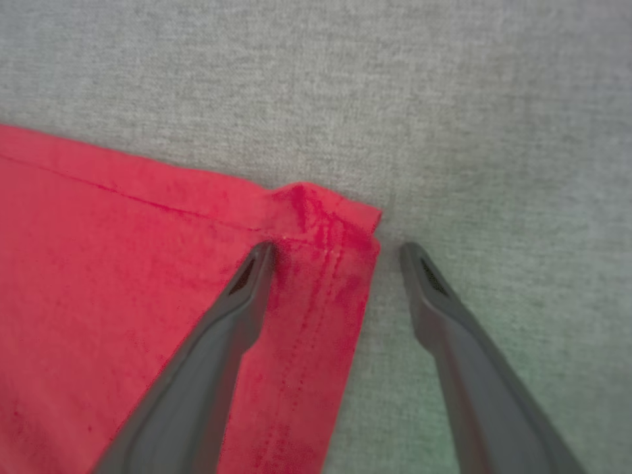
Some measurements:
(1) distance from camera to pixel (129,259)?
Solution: 4.3 inches
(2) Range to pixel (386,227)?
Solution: 3.8 inches
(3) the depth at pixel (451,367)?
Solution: 2.7 inches
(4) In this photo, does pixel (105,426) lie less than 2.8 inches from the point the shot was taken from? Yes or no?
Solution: no
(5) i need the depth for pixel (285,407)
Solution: 4.0 inches
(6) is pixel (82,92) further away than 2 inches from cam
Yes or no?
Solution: yes
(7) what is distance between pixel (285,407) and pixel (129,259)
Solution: 2.8 inches
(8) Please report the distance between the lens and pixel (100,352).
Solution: 4.4 inches
